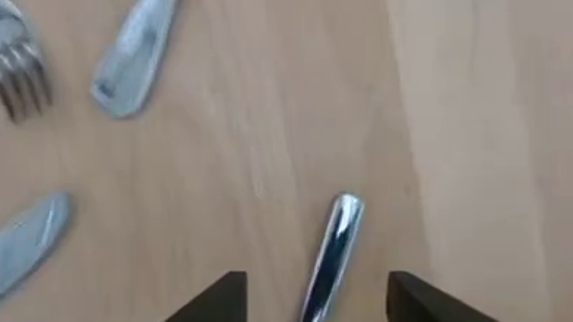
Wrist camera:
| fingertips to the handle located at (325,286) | 3 inches |
